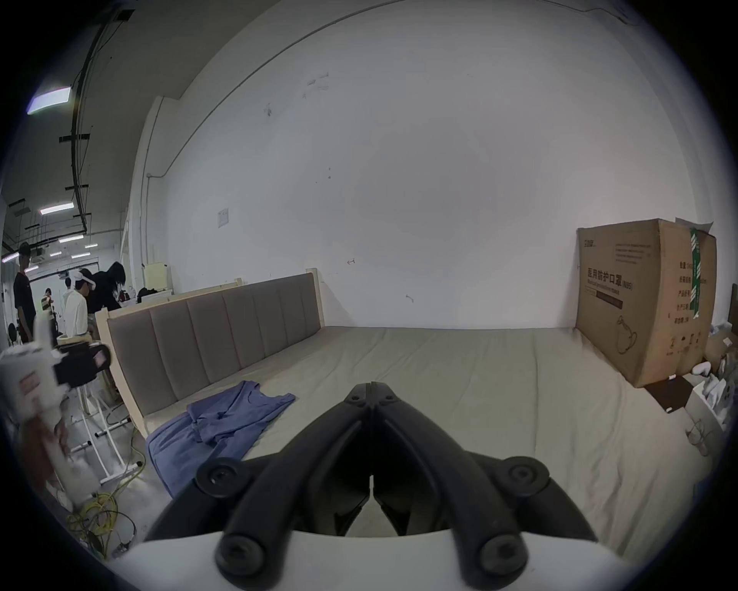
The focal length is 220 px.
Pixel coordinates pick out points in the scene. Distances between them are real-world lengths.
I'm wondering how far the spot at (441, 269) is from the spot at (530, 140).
85.2 centimeters
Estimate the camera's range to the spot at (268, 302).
98.5 centimeters
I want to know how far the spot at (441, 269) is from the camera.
104.5 centimeters
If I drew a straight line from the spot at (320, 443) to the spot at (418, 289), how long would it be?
109.0 centimeters
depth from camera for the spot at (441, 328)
110.8 centimeters
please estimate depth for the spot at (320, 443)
6.2 centimeters
